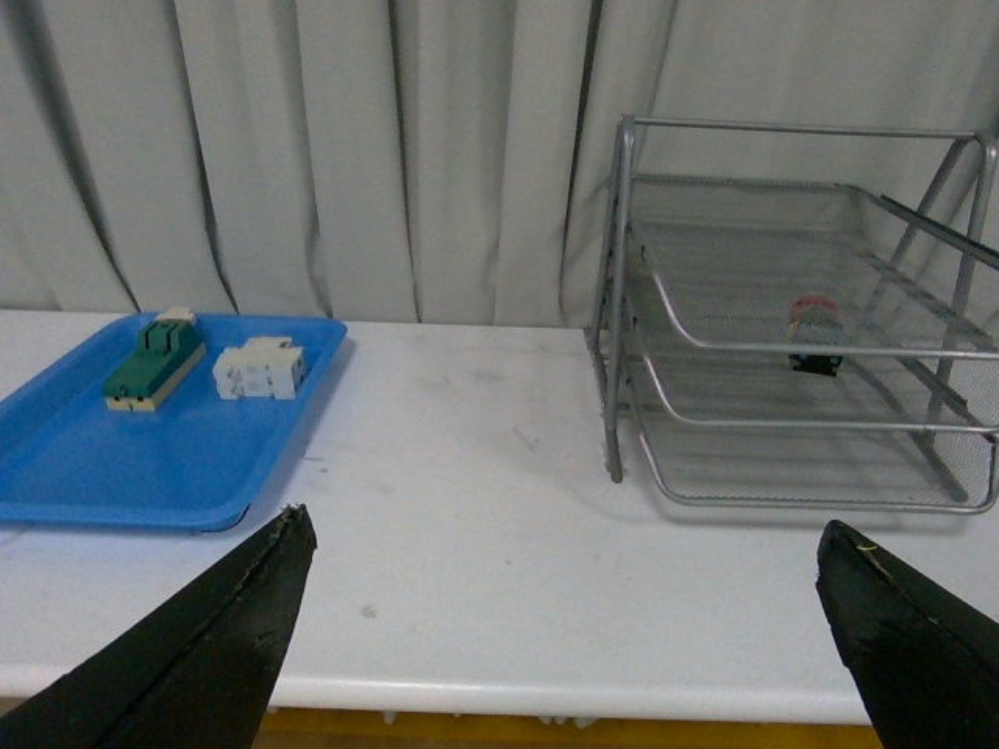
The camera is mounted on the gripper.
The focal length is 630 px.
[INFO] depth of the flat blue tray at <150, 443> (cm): 54.5
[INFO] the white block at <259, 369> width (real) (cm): 8.7
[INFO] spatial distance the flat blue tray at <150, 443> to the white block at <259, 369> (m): 0.116
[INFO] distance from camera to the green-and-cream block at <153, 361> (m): 0.620
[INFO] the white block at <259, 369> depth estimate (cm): 60.4
